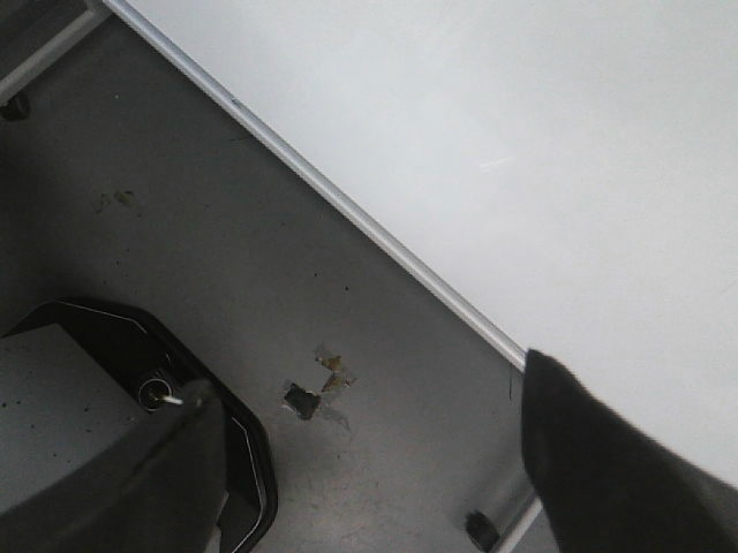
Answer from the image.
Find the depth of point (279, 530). About 101.1 cm.
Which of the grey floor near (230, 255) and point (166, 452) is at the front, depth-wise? Point (166, 452).
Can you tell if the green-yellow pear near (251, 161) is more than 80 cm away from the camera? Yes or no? The camera can't see the green-yellow pear from here.
